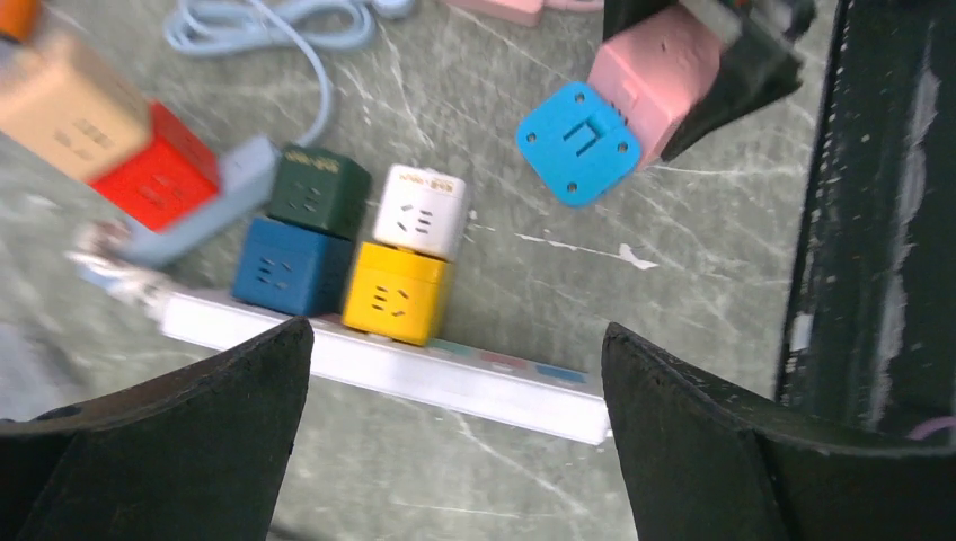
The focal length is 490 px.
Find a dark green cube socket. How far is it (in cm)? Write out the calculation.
Pixel: (324, 183)
Edges: (276, 178), (364, 203)
Size in the image = sqrt((364 - 276)^2 + (203 - 178)^2) = 91 px
Real size: about 6.7 cm
Depth = focal length * real size / size in the image = 490 * 6.7 / 91 = 36.1 cm
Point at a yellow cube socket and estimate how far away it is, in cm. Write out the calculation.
Pixel: (399, 278)
Edges: (351, 283), (443, 306)
Size in the image = sqrt((443 - 351)^2 + (306 - 283)^2) = 95 px
Real size: about 6.4 cm
Depth = focal length * real size / size in the image = 490 * 6.4 / 95 = 33.0 cm
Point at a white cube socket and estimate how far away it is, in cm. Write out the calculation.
Pixel: (423, 209)
Edges: (413, 250), (433, 172)
Size in the image = sqrt((433 - 413)^2 + (250 - 172)^2) = 81 px
Real size: about 5.7 cm
Depth = focal length * real size / size in the image = 490 * 5.7 / 81 = 34.5 cm
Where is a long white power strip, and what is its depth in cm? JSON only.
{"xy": [539, 397], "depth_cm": 29.9}
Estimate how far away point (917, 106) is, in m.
0.38
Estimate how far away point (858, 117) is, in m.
0.39
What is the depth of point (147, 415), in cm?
7.6
